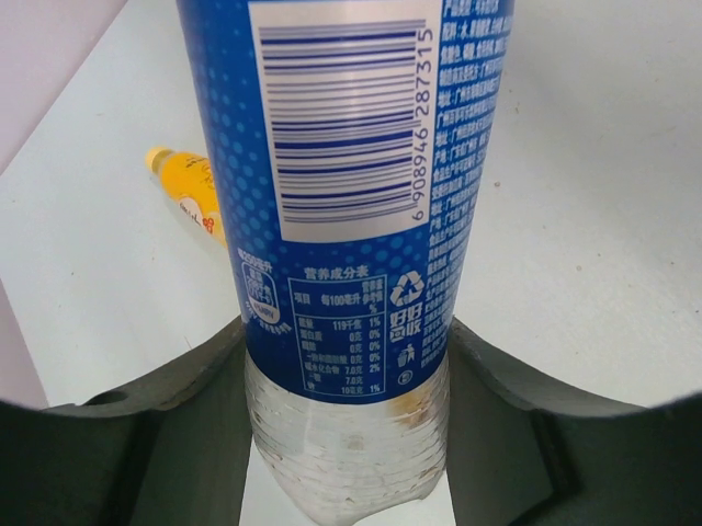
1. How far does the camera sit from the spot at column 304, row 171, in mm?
around 70 millimetres
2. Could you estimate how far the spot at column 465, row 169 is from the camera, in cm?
around 8.3 centimetres
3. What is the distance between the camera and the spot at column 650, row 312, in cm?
around 28.2 centimetres
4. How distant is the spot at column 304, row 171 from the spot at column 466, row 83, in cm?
around 3.1 centimetres
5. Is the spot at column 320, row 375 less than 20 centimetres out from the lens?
yes
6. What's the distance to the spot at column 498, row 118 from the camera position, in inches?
around 12.8 inches
